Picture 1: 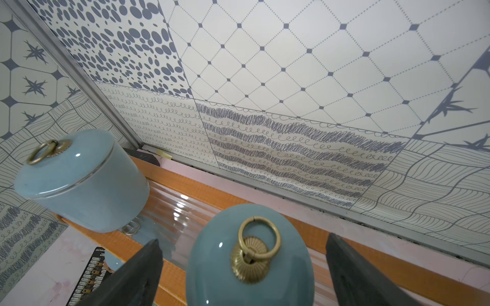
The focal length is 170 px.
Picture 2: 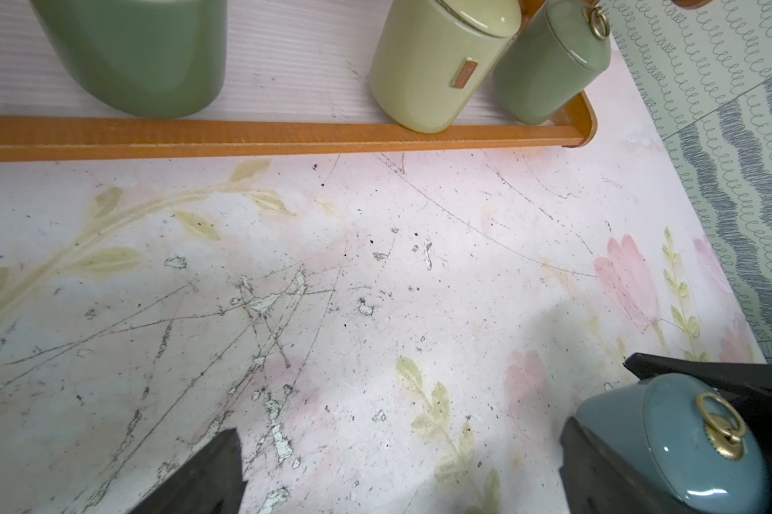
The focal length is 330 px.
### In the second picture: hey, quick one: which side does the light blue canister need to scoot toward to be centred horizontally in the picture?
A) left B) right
A

